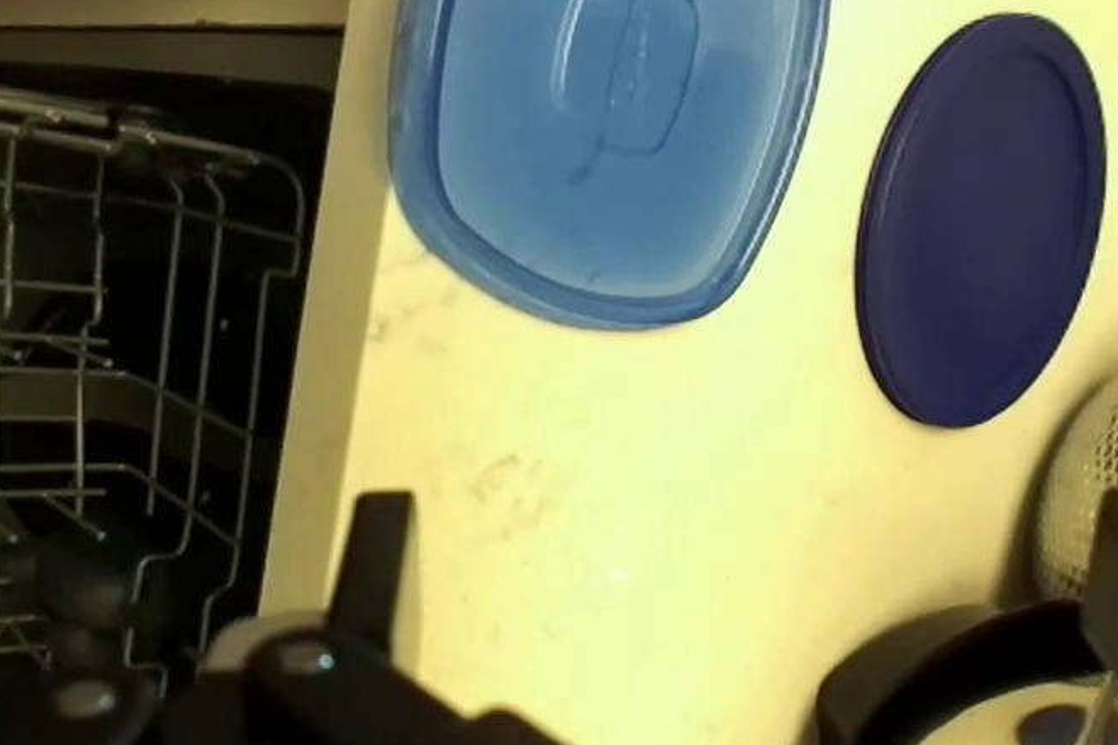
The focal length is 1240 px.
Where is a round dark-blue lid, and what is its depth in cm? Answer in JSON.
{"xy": [983, 218], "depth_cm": 55.0}
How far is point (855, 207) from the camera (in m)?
0.500
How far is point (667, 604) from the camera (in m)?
0.485
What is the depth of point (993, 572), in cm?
63.5
